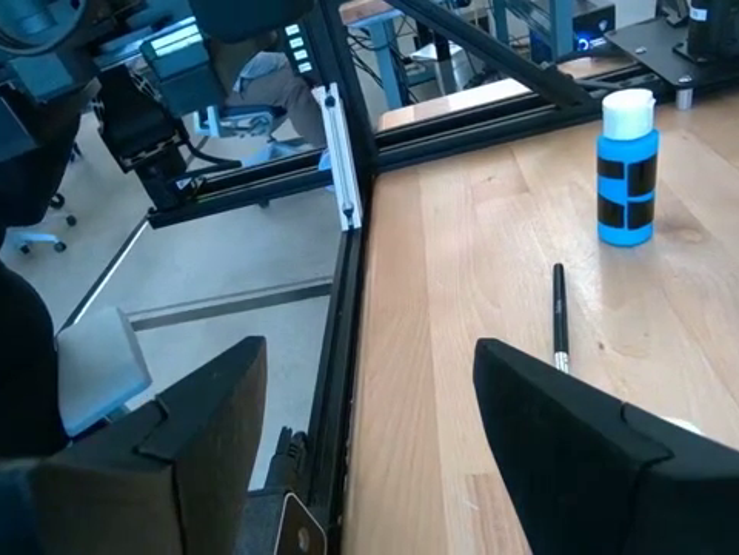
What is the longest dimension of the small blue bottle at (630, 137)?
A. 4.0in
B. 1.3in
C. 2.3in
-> A
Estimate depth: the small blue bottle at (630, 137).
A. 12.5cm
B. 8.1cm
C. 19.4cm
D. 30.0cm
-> D
